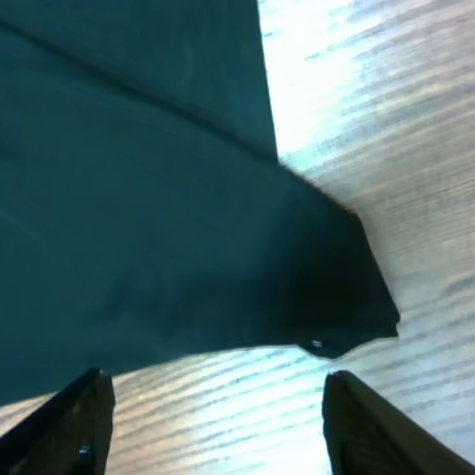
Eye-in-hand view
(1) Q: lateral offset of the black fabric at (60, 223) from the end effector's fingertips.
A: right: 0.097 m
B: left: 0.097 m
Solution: B: left: 0.097 m
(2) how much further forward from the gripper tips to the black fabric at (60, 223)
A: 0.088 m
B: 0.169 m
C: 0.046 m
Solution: B: 0.169 m
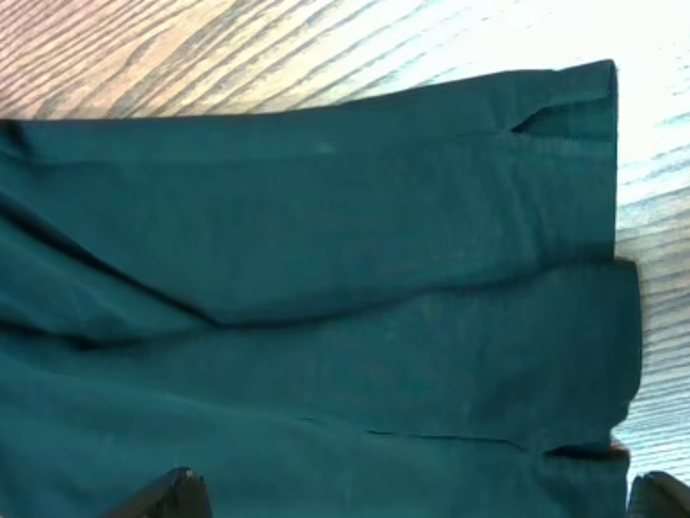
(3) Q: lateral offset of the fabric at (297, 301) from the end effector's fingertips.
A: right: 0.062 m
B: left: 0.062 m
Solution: B: left: 0.062 m
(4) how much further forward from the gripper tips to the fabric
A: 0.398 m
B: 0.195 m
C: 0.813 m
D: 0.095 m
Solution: B: 0.195 m
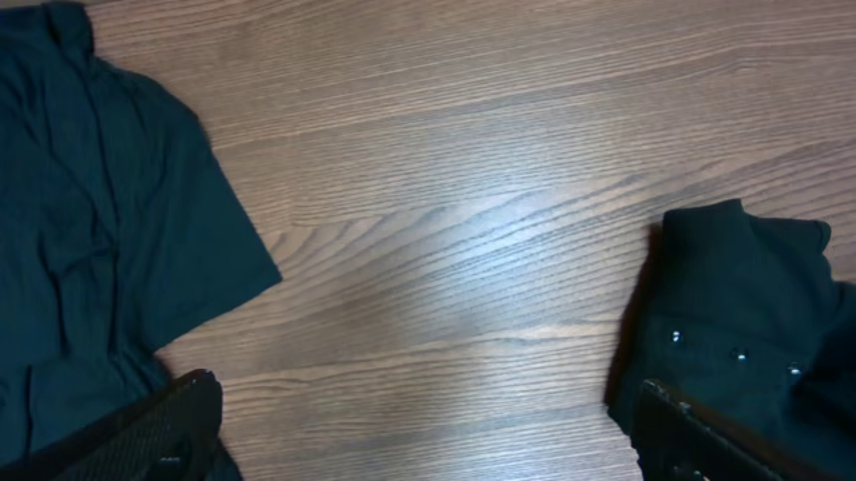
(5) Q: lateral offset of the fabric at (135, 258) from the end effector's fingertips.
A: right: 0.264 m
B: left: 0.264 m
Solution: B: left: 0.264 m
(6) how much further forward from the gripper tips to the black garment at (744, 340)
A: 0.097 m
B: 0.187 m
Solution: B: 0.187 m
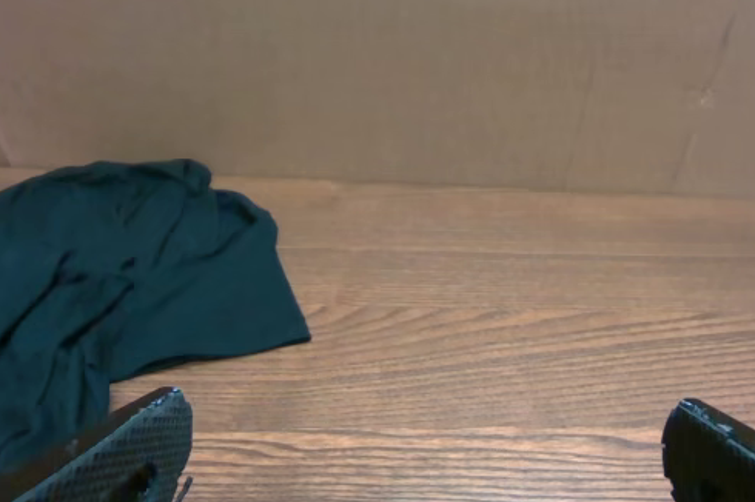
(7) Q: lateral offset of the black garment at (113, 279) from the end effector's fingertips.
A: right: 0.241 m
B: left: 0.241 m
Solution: B: left: 0.241 m
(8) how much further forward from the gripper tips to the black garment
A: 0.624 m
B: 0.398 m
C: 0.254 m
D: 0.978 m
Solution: C: 0.254 m
